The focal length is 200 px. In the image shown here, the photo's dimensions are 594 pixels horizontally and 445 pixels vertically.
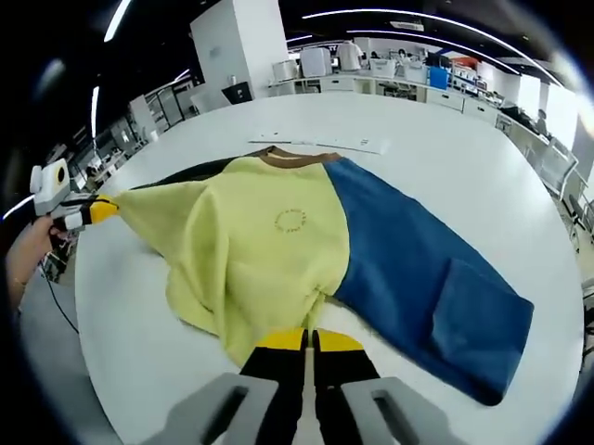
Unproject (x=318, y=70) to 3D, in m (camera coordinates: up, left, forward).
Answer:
(1.849, -0.137, 1.583)

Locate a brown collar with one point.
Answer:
[283,156]

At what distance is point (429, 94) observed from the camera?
121.2 centimetres

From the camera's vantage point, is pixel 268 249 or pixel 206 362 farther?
pixel 268 249

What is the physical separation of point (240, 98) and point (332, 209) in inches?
102.77

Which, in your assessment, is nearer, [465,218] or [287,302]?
[287,302]

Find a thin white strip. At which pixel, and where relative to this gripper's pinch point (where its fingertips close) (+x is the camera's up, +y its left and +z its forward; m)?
(320,142), offset (0.228, -0.015, 0.197)

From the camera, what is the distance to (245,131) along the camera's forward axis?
0.463m

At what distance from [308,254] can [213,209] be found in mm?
94

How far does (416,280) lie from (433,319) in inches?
1.43

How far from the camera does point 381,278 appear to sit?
145 millimetres

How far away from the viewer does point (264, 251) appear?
17.8 cm

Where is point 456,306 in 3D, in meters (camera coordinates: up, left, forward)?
(-0.055, -0.119, 0.114)

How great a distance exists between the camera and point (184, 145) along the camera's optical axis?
1.822ft

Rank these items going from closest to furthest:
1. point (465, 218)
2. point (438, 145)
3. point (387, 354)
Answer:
point (387, 354) → point (465, 218) → point (438, 145)

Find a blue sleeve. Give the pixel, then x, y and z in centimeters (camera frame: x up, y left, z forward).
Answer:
[422,278], at (-3.4, -9.5, 13.8)

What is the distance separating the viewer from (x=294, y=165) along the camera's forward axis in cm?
26.5

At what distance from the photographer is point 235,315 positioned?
0.138 metres

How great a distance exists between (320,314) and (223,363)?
86 millimetres

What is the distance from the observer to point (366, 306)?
5.24 inches
